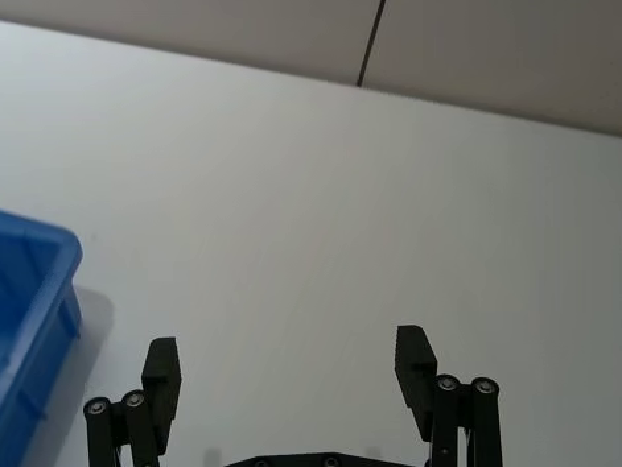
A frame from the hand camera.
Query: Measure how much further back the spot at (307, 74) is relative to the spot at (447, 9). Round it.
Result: 6 centimeters
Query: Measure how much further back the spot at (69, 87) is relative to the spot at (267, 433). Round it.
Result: 13 centimeters
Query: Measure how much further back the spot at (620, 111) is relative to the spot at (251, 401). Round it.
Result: 17 centimeters
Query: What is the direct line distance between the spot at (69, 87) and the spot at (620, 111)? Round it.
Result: 47 centimeters
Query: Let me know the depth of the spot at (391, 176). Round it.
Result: 41 centimeters
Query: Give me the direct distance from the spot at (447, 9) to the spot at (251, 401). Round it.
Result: 32 centimeters
